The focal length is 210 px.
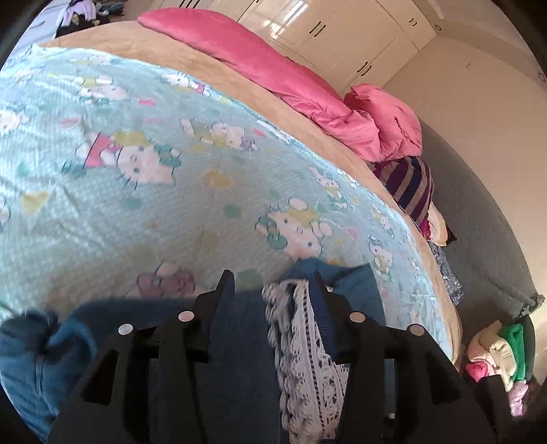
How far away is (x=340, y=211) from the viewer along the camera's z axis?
387 millimetres

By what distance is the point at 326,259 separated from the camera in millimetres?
271

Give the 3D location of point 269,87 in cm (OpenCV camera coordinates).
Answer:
(-0.9, -51.2, 66.5)

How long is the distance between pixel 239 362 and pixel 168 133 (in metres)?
0.26

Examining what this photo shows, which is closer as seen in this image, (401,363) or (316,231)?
(401,363)

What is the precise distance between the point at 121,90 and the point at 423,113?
8.150ft

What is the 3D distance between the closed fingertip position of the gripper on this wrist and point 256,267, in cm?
7.3

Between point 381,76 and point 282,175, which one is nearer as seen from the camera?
point 282,175

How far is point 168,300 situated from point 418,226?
1104 mm

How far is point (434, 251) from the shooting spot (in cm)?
89.3

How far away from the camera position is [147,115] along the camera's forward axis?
22.2 cm

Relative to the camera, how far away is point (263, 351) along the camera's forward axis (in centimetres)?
14.0

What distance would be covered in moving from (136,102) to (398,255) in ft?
2.07

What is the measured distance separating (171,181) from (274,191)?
0.471 feet

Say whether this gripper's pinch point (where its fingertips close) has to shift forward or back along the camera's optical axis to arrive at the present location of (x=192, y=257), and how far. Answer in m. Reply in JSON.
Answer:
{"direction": "forward", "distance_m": 0.036}

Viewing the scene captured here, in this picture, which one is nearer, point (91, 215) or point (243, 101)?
point (91, 215)

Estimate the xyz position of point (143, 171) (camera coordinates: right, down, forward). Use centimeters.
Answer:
(-12.9, -5.4, 17.8)

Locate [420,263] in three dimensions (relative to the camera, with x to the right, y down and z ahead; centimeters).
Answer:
(51.2, 13.3, 58.2)

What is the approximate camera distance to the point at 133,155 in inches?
7.00

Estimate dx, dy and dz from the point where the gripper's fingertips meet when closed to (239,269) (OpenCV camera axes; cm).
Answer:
(-2.9, 0.6, 5.7)

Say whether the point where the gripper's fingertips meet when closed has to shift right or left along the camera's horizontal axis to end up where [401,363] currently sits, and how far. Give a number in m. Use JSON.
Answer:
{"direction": "right", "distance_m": 0.047}

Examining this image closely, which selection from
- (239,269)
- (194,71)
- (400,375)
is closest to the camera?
(400,375)

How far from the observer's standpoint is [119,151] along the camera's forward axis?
16.8cm

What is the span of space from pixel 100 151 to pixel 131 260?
0.12 m

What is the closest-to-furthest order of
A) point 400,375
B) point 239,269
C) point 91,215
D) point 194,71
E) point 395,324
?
point 400,375 → point 91,215 → point 239,269 → point 395,324 → point 194,71

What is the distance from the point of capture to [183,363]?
49 mm

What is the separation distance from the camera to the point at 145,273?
0.436 feet
